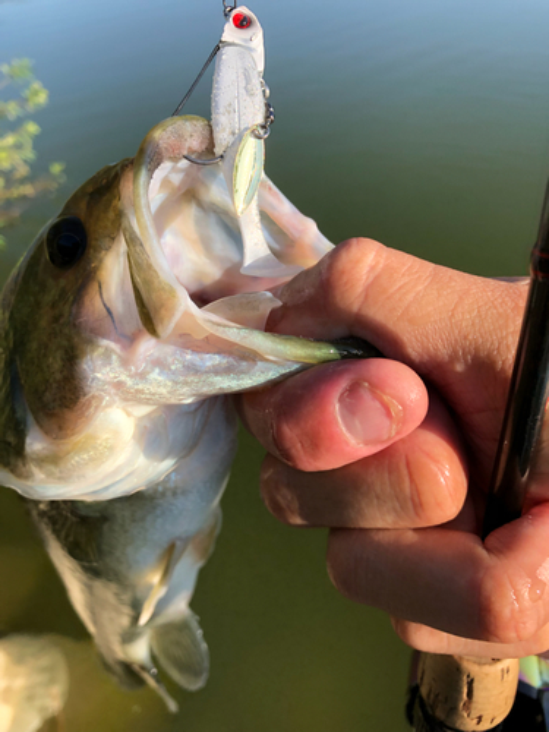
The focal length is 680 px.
[request] Could you work out the distance between the point at (56, 435) and the white fishing lure near (242, 132)?
[reply] approximately 123 mm
[request] closer to camera: the point at (56, 435) or the white fishing lure?
[reply] the white fishing lure
[request] How far is the point at (492, 350) from me, looking through this camera?
[reply] approximately 215 mm
[request] Compute the depth of the point at (398, 407) in camera coordinates.
[reply] approximately 214 mm
[request] What's the distance from my viewpoint to the point at (249, 95)?
[reply] approximately 207 mm
[request] How far do you reckon the point at (398, 407) is from the point at (249, 95)?
[reply] approximately 106 mm
